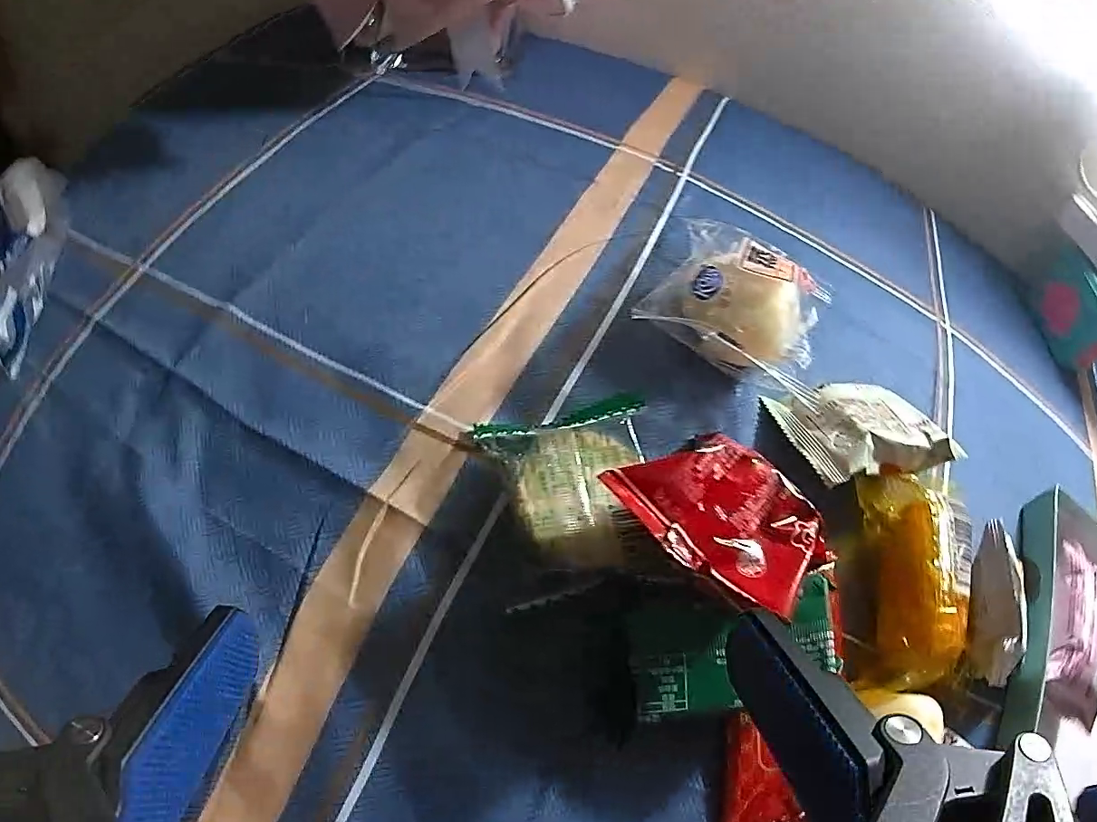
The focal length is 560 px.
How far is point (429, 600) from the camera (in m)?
0.190
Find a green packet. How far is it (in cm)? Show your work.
Position in the image: (573, 519)
Edges: (556, 421), (588, 568)
Size in the image = sqrt((588 - 556)**2 + (568 - 421)**2) = 150 px
Actual size ~ 5.3 cm
Depth = focal length * actual size / size in the image = 560 * 5.3 / 150 = 19.8 cm
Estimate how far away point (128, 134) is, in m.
0.322
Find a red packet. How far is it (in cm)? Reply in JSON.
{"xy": [715, 502], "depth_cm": 15.8}
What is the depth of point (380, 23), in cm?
25.0
